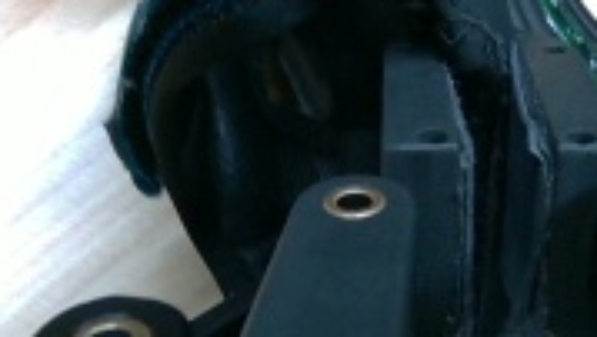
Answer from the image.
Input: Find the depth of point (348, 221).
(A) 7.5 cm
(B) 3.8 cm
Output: A
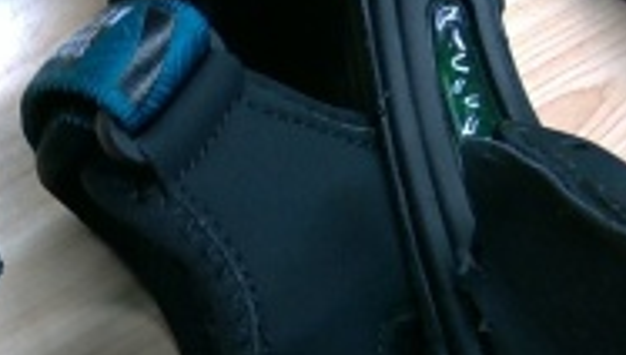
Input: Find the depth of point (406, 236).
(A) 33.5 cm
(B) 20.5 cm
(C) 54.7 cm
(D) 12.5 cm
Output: D
